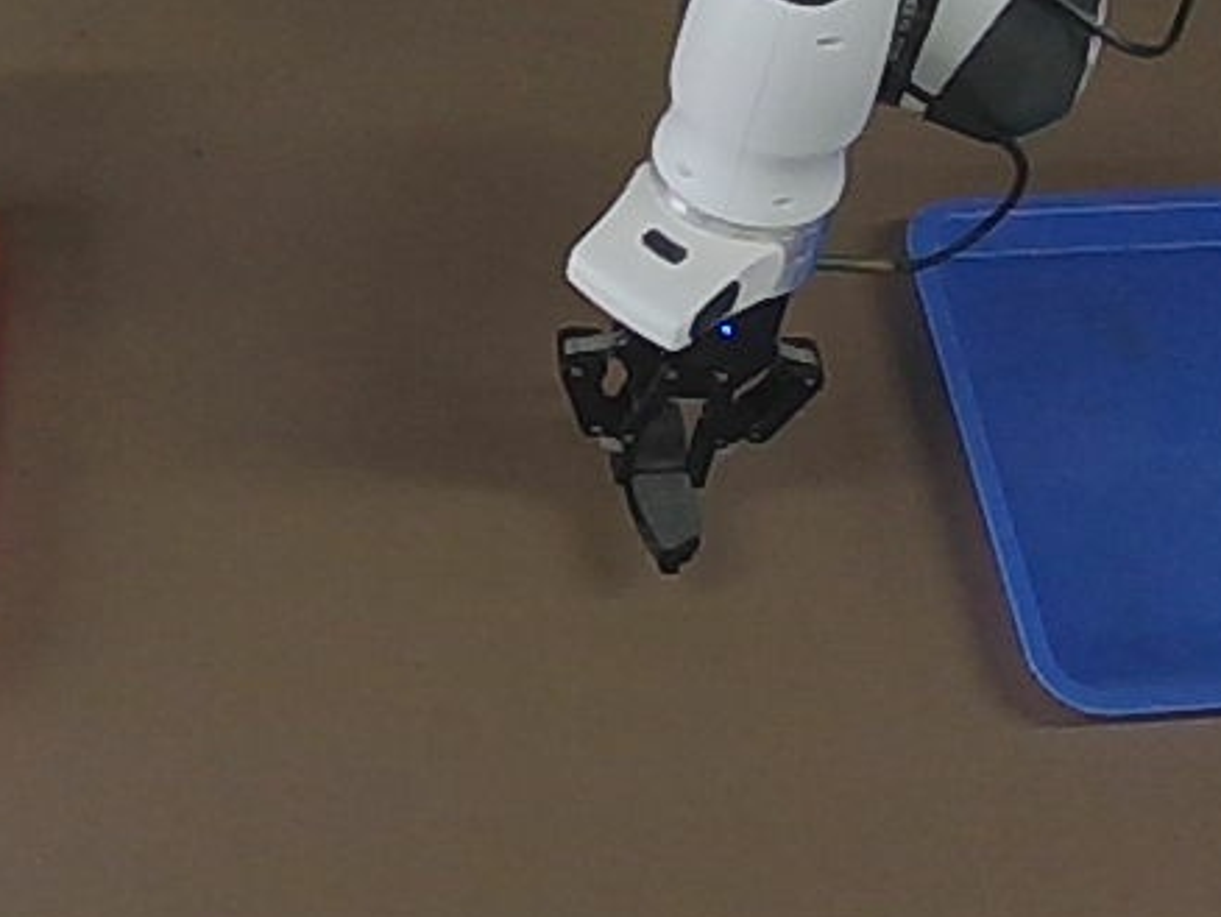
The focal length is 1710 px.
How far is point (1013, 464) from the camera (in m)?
0.994
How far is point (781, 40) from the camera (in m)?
0.687
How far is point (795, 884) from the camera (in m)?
0.860
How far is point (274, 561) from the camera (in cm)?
95.9
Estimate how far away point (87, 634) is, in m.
0.930
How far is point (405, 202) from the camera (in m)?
1.105
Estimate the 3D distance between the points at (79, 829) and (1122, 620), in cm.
57.3
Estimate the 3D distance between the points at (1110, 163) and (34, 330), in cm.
70.9
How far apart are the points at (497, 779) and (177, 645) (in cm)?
18.6
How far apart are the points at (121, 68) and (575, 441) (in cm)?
41.3
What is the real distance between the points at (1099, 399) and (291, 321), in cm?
48.8
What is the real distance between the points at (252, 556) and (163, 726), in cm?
10.7
